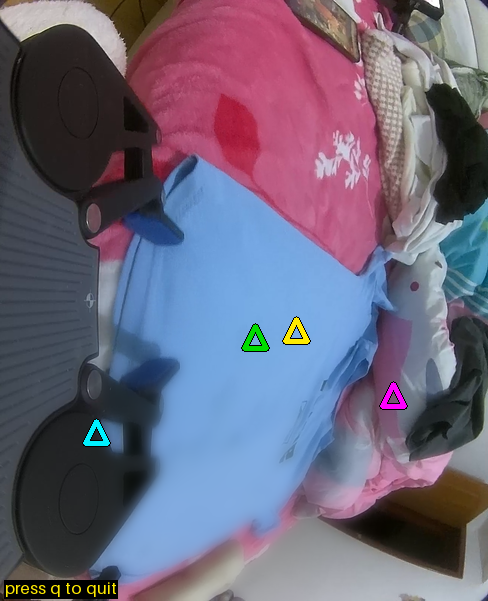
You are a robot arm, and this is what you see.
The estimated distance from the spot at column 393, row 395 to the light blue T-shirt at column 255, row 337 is 45 cm.
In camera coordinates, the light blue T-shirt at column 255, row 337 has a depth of 24 cm.
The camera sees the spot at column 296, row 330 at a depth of 29 cm.
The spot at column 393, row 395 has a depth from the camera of 51 cm.
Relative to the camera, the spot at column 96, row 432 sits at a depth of 6 cm.
